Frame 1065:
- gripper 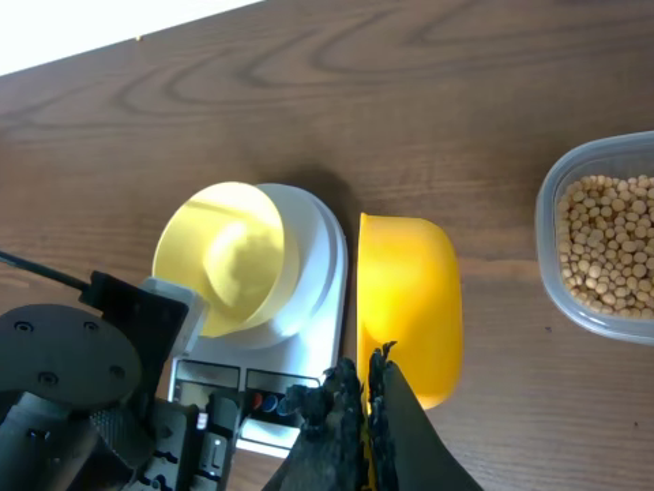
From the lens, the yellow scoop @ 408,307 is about 10.8 cm away.
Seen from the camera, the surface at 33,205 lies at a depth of 59.5 cm.
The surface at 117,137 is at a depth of 56.4 cm.
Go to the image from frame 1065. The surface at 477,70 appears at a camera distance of 38.3 cm.
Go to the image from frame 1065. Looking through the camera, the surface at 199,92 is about 52.7 cm away.
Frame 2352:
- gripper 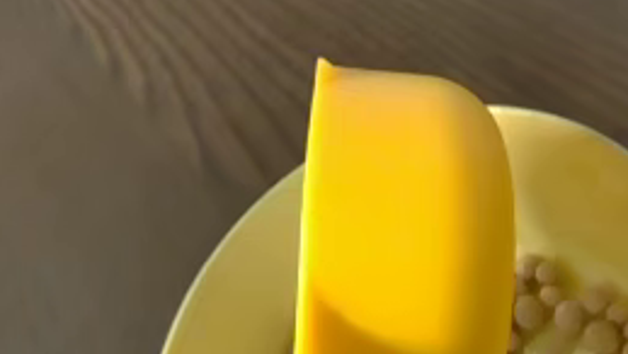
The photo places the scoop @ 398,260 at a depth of 10.2 cm.
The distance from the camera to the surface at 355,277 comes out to 10.0 cm.
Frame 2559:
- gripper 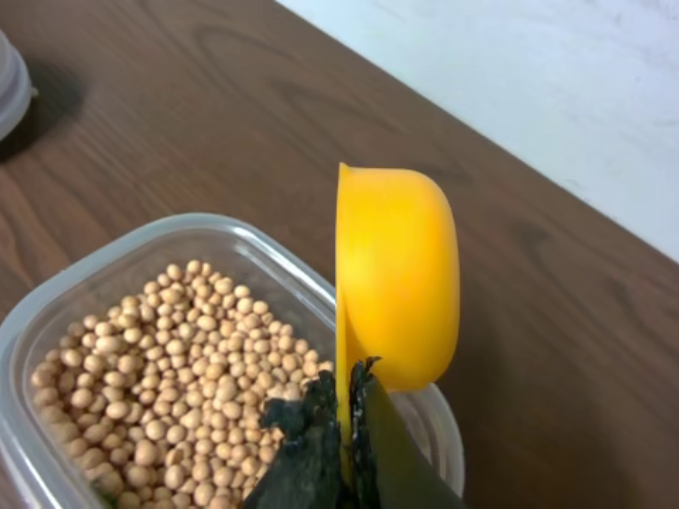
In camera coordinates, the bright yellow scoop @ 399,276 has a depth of 10.2 cm.
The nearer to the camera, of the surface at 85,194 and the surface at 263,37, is the surface at 85,194.
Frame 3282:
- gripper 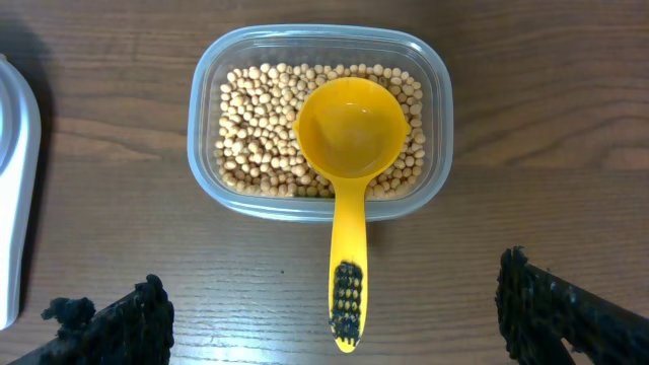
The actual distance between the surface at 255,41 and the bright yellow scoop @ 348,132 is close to 8.1 cm.
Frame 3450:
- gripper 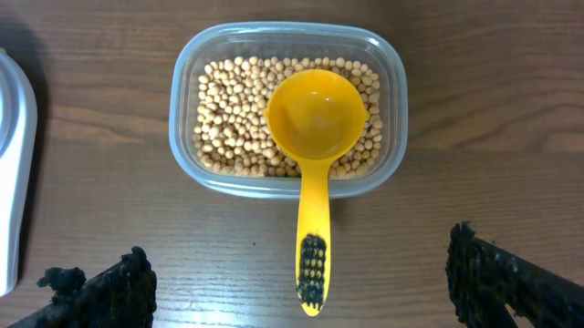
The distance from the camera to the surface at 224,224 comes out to 26.3 cm.
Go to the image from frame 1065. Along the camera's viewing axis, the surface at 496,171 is 34.9 cm out.
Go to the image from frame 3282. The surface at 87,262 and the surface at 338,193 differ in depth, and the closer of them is the surface at 338,193.
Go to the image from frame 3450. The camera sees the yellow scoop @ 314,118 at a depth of 21.4 cm.
